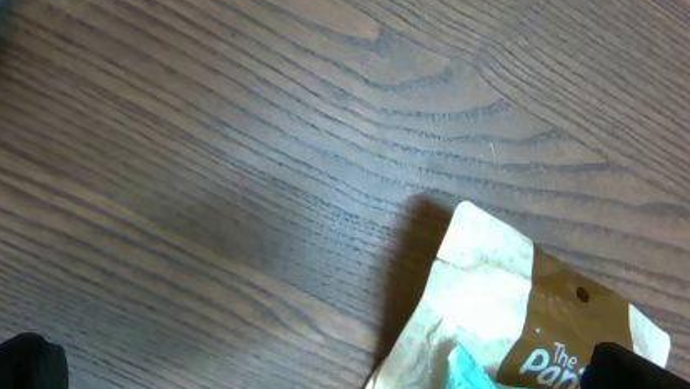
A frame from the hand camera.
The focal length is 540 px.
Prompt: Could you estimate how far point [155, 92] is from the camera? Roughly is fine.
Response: Approx. 22 cm

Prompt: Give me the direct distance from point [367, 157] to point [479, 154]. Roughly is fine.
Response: Approx. 5 cm

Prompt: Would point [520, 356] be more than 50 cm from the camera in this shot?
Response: No

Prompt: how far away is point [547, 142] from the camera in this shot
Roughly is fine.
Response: Approx. 27 cm

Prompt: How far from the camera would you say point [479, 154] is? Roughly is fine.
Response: Approx. 26 cm

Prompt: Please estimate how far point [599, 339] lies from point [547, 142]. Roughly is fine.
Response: Approx. 9 cm

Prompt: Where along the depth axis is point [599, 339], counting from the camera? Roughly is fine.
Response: Approx. 24 cm

